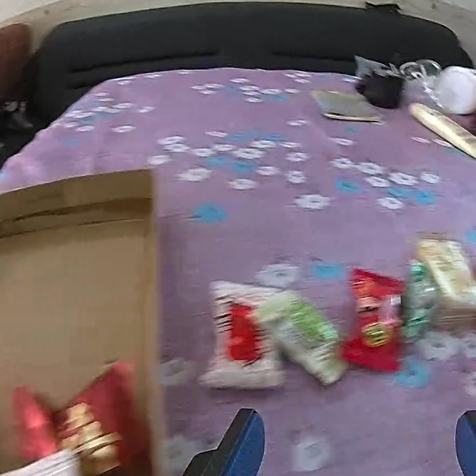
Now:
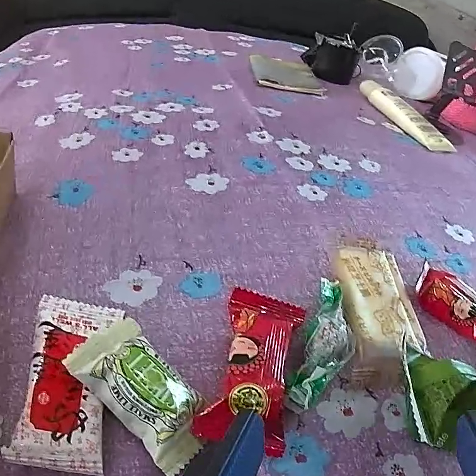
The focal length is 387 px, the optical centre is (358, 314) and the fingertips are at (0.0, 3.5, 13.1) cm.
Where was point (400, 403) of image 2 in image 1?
[474, 339]
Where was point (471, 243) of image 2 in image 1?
out of view
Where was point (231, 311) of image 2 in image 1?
[352, 284]
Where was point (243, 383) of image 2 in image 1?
[371, 324]
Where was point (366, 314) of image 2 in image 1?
[444, 282]
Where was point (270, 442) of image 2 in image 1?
[390, 364]
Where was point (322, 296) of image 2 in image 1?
[411, 272]
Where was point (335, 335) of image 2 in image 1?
[425, 295]
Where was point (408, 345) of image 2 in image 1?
out of view
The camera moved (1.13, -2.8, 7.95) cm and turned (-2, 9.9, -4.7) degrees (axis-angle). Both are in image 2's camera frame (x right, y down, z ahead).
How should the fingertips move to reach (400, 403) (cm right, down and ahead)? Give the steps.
In image 1: (474, 339)
Lens distortion: small
With the camera's turn undone = (474, 339) rotated by (2, -9.9, 4.7) degrees = (402, 331)
Shift in y = 331 - 403 = -72 px
Pixels from centre = 331 - 314 = 17 px
Depth = (focal length * move down - pixels from centre * move ahead) / shift = (387 * (-2.8) - 17 * 7.95) / (-72) = (-1083.6 - 135.15) / (-72) = -1218.75 / (-72) = 16.9 cm
Right of the camera = (x - centre x) * depth / focal length = (400 - 358) * 16.9 / 387 = 1.8 cm
Down from the camera = (y - centre y) * depth / focal length = (403 - 314) * 16.9 / 387 = 3.9 cm
Offset = (right, down, depth) - fingertips = (1.8, 3.9, 16.9) - (0.0, 3.5, 13.1) = (1.8, 0.4, 3.8) cm
Between the fingers? no
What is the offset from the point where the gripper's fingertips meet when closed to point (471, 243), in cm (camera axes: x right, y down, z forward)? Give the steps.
In image 1: out of view, so can't triangulate
Depth by eye ≈ 29.0 cm
Right of the camera ≈ 8.8 cm
Down from the camera ≈ -5.5 cm
Offset = (right, down, depth) - fingertips = (8.8, -5.5, 29.0) - (0.0, 3.5, 13.1) = (8.8, -9.0, 15.9) cm
Between the fingers? no
